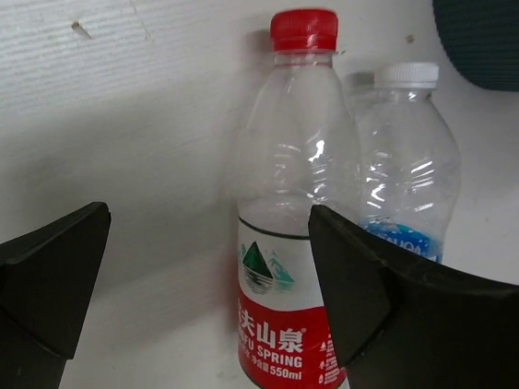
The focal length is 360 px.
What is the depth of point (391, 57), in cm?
22.9
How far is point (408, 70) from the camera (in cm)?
18.0
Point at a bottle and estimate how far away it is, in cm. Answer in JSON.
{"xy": [299, 151], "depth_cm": 17.4}
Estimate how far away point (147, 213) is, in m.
0.191
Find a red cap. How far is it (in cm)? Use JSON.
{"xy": [307, 29], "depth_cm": 15.6}
